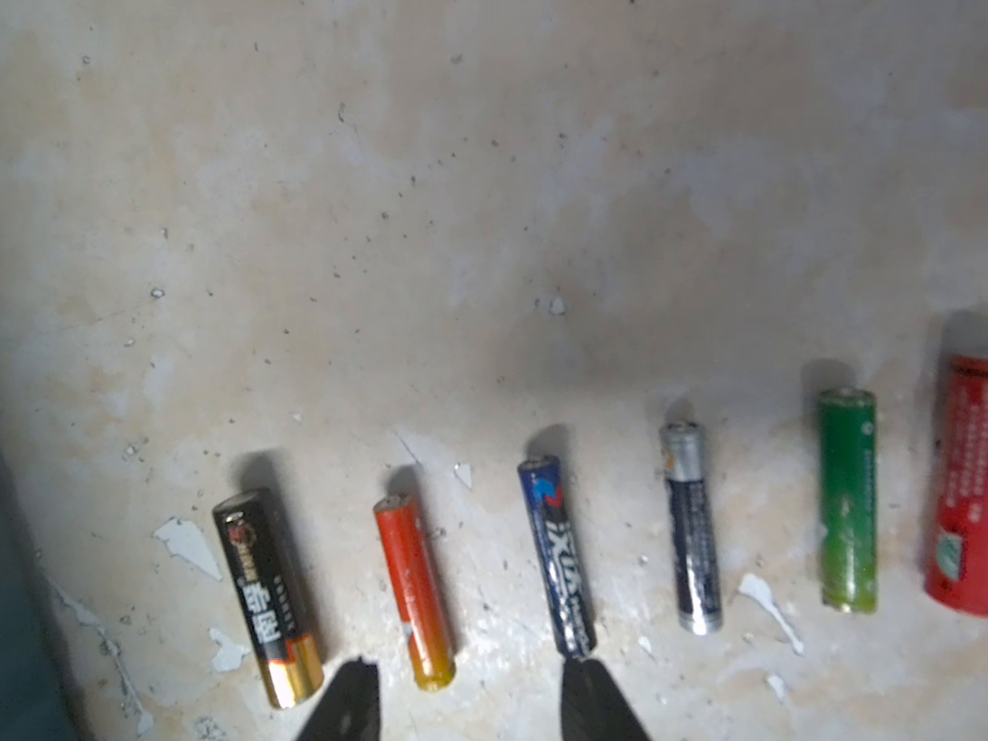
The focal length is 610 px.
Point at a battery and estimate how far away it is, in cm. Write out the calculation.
Pixel: (398, 510)
Edges: (393, 495), (440, 689)
Apparent span = √((440 − 393)² + (689 − 495)²) = 200 px
Physical span ≈ 4.4 cm
Depth = focal length × physical span ÷ apparent span = 610 × 4.4 ÷ 200 = 13.4 cm
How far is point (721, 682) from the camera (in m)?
0.14
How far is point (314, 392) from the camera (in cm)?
15.1
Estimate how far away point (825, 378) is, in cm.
13.0
